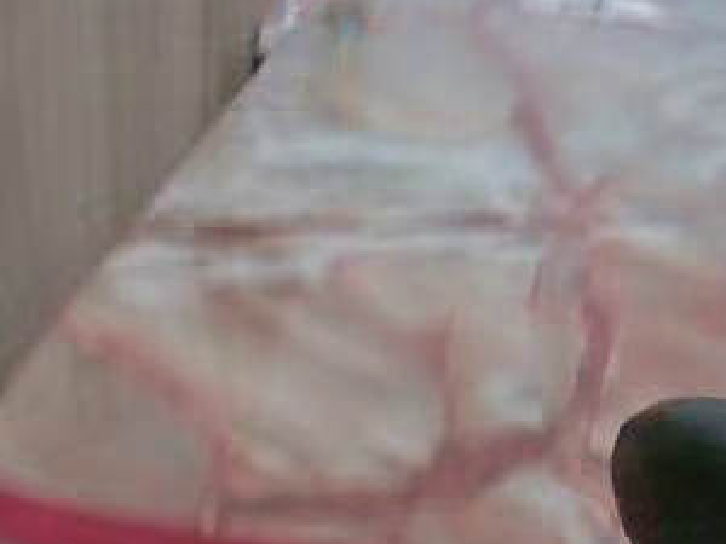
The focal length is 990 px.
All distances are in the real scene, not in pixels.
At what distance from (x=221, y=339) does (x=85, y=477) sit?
0.221ft

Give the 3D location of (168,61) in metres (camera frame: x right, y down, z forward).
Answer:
(-0.198, -0.213, 1.005)

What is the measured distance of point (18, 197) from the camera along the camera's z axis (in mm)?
1086

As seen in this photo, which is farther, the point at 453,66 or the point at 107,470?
the point at 453,66

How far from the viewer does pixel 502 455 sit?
22.4 centimetres

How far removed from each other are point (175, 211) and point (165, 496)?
0.154 meters

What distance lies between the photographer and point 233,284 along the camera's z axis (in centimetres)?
29.0

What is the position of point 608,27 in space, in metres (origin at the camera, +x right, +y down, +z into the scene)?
(0.157, -0.158, 0.687)

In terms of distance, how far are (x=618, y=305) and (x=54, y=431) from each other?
17.0 centimetres

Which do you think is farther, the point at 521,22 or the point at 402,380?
the point at 521,22

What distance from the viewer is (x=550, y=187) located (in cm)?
39.1

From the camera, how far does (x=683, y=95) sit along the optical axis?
21.23 inches

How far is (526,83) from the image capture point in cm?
53.4

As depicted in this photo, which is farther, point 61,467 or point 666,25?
point 666,25

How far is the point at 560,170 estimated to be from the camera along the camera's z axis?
410 millimetres

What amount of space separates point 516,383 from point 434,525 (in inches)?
2.53

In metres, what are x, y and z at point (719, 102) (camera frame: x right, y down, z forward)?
(0.176, -0.084, 0.530)

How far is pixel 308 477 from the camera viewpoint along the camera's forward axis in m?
0.209

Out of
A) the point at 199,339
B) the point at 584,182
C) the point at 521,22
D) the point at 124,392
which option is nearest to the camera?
the point at 124,392

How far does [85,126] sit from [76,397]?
0.867 m

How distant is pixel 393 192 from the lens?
14.56 inches

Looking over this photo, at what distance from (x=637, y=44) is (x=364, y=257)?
393 millimetres

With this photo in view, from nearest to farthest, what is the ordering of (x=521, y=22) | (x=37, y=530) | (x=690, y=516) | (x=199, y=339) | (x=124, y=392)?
(x=690, y=516) < (x=37, y=530) < (x=124, y=392) < (x=199, y=339) < (x=521, y=22)
